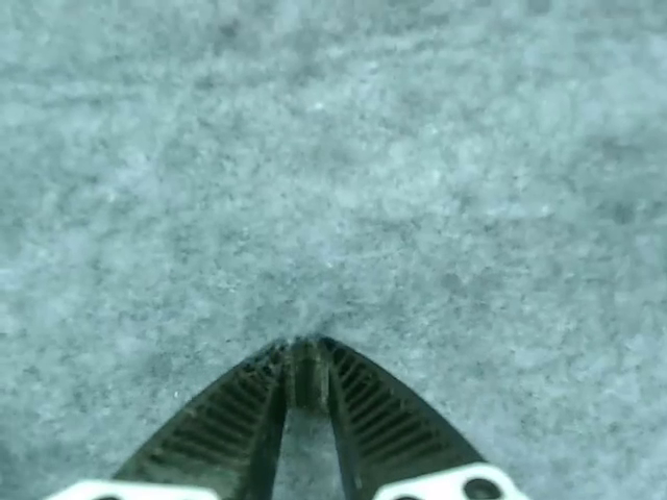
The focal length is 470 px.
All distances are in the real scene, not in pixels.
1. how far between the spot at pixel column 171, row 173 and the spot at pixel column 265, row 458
Approx. 7.0cm
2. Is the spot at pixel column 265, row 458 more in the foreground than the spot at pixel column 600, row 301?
Yes
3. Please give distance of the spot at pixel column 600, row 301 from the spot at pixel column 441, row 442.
Approx. 5.7cm
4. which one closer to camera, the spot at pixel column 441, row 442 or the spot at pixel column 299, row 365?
The spot at pixel column 441, row 442
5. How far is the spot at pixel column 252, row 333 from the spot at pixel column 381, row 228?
Approx. 4.0cm
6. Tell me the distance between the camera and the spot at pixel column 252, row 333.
Approx. 11.3cm
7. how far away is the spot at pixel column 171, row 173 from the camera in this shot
Approx. 11.6cm
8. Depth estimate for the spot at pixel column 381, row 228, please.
Approx. 11.3cm
